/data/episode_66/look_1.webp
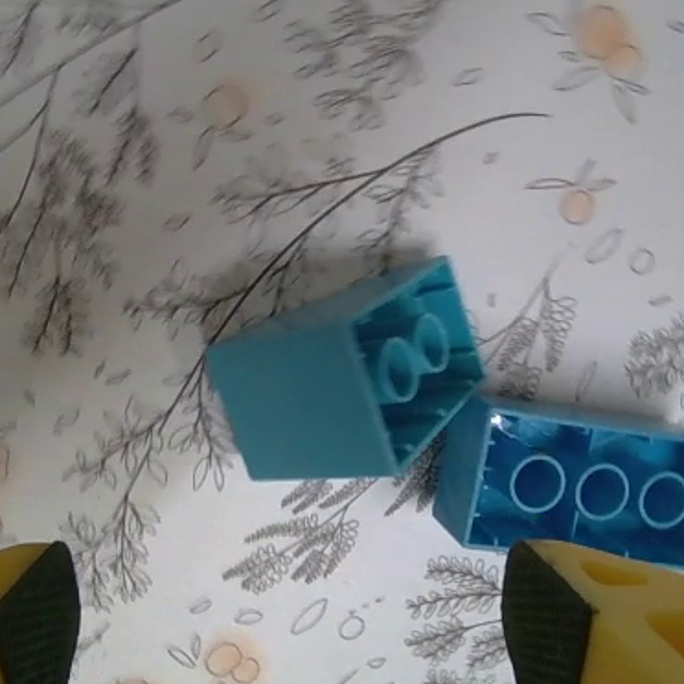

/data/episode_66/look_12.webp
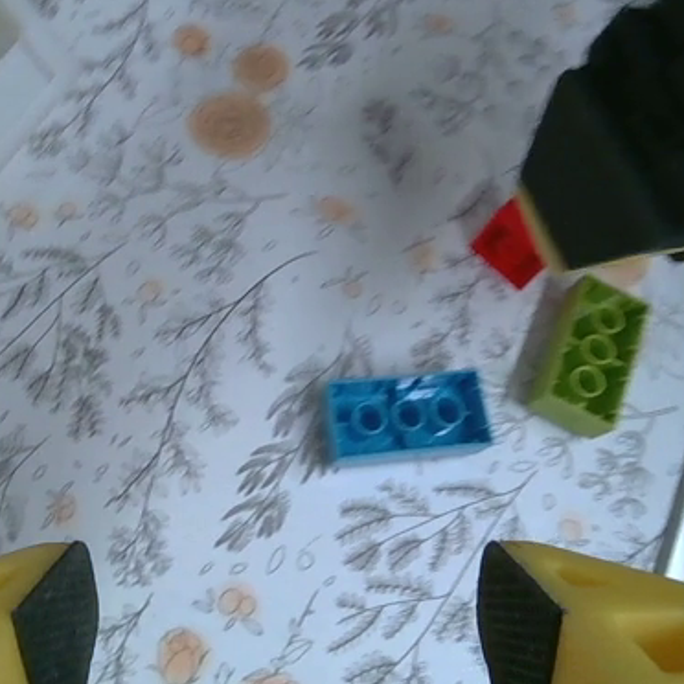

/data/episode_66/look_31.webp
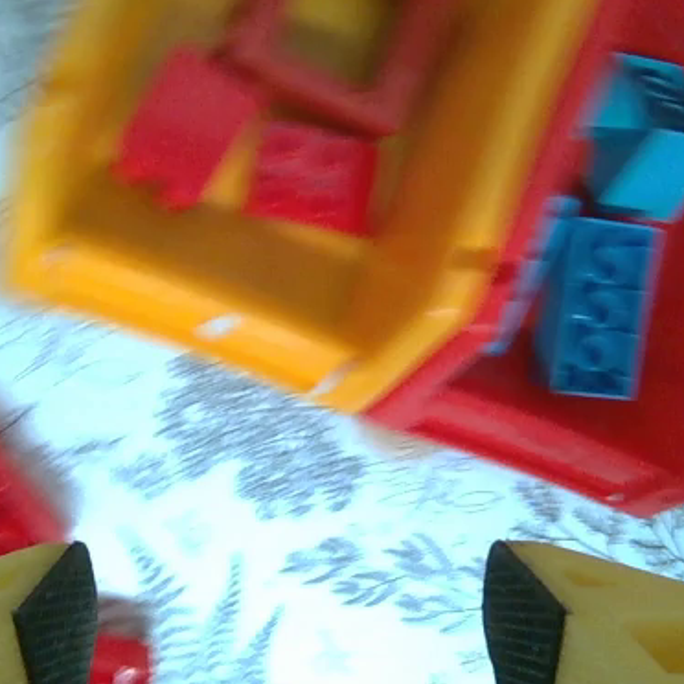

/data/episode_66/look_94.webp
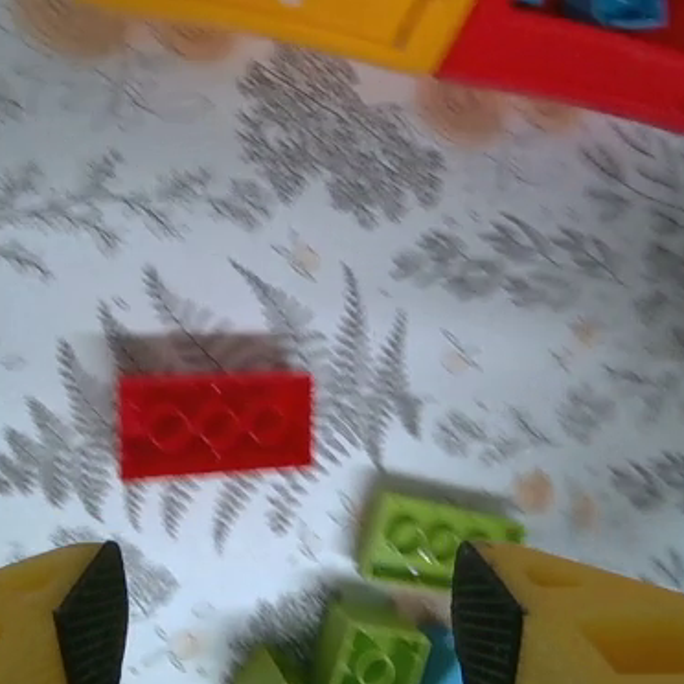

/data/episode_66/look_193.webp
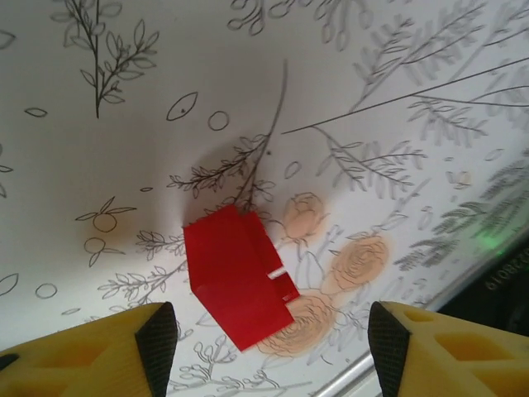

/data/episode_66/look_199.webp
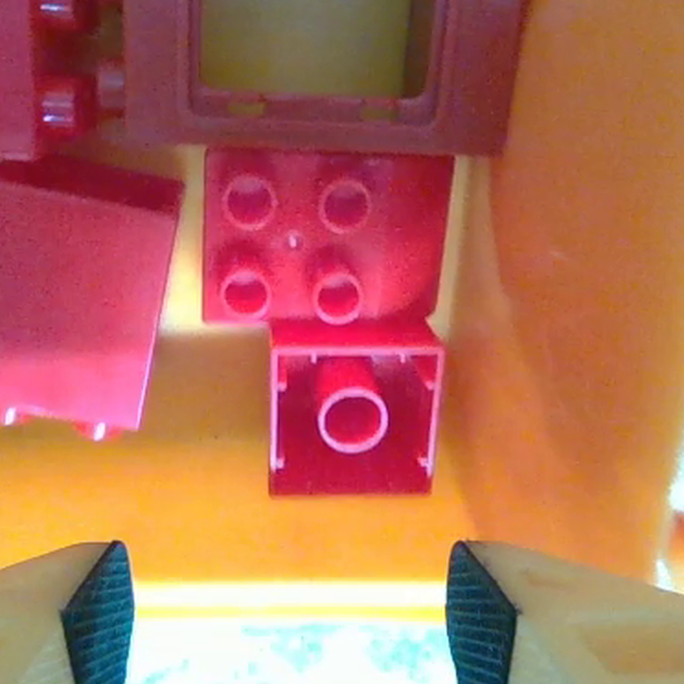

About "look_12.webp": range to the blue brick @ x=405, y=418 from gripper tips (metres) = 0.202
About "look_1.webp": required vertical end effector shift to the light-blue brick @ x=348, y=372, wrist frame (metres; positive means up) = +0.005
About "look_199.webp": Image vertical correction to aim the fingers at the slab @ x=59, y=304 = up
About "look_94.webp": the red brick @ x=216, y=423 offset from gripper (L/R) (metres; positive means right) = -0.022
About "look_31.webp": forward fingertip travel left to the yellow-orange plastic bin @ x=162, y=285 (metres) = 0.120
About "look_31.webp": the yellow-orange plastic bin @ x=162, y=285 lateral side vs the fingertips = left
